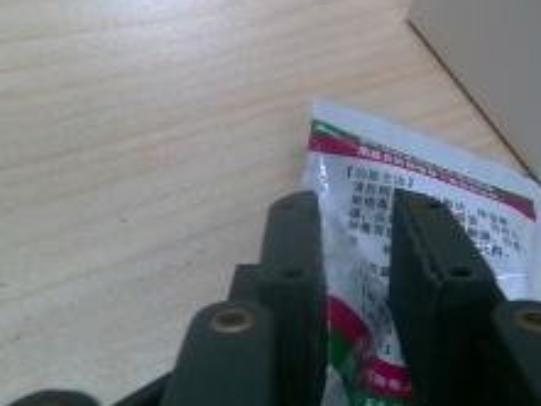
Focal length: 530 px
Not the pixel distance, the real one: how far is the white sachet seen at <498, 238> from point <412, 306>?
3.0 centimeters
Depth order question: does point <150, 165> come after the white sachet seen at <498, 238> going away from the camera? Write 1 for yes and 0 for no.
1
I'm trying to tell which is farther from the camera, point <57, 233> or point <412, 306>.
point <57, 233>
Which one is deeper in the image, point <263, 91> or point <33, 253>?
point <263, 91>
